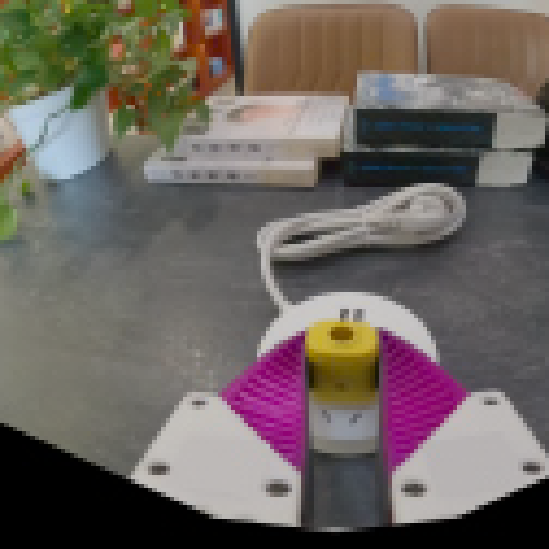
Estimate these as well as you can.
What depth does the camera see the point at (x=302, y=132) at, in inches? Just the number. 15.2
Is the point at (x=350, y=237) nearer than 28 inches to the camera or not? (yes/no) yes
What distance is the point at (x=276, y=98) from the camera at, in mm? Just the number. 475
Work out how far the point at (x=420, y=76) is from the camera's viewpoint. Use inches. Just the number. 15.2
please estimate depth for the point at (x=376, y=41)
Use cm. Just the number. 70.9
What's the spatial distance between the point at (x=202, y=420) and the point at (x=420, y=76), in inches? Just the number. 17.4
